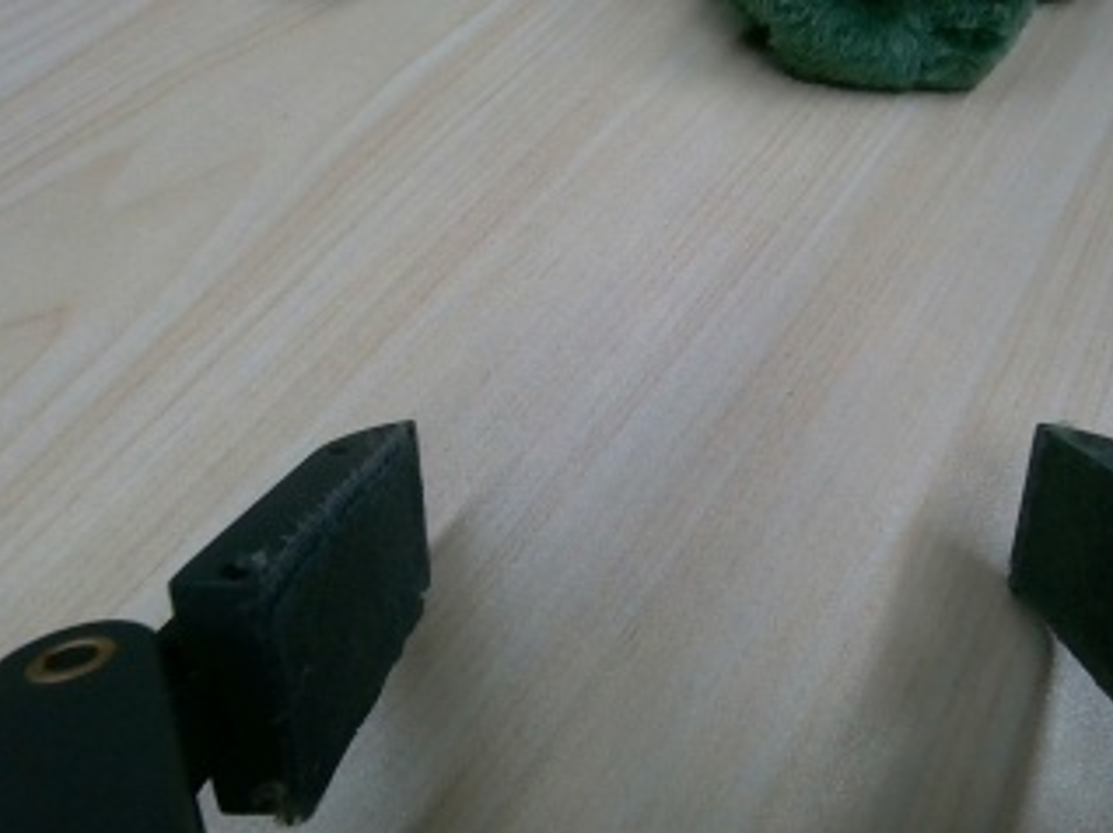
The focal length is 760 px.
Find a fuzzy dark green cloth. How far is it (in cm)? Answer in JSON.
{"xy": [880, 43], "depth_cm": 14.1}
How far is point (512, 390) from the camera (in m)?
0.118
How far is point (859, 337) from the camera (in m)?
0.123
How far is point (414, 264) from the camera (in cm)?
12.9
